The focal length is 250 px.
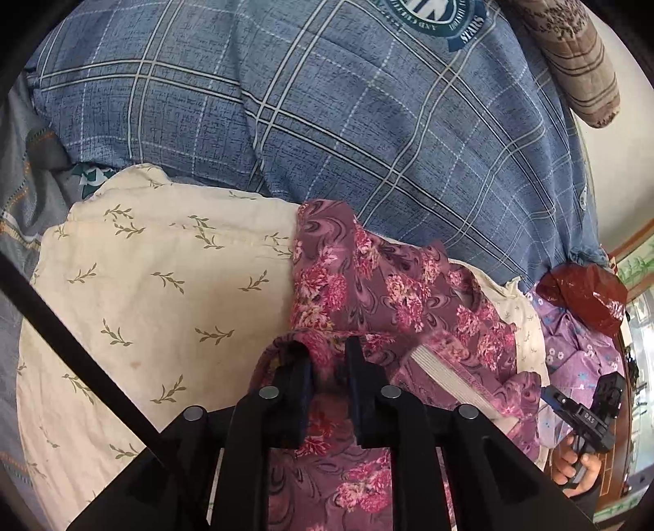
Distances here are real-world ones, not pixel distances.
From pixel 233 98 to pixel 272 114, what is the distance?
42 millimetres

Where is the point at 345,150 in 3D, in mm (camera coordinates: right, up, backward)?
(17, 128, -243)

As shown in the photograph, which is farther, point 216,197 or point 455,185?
point 455,185

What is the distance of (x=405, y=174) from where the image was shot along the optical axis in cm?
27.3

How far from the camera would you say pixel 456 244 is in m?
0.355

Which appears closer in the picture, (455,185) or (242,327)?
(242,327)

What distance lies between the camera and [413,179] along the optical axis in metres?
0.279

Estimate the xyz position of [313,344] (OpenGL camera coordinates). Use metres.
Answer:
(-0.007, -0.031, -0.105)

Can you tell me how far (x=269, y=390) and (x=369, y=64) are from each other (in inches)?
10.99

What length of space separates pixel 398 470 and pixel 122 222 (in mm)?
209

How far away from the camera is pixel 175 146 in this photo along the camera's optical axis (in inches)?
7.65

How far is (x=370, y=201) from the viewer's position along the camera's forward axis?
286 mm

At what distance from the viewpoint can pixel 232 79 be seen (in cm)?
17.0

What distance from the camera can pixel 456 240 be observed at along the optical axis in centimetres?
35.1

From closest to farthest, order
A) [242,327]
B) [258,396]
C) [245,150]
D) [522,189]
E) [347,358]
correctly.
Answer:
[258,396], [347,358], [242,327], [245,150], [522,189]

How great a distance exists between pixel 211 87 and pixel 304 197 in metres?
0.158

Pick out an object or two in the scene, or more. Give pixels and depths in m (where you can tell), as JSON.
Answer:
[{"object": "mauve floral-print garment", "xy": [368, 286]}, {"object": "brown striped bolster", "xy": [572, 53]}, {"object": "blue plaid quilted cover", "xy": [327, 123], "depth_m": 0.220}]

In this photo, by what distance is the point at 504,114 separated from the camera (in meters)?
0.221
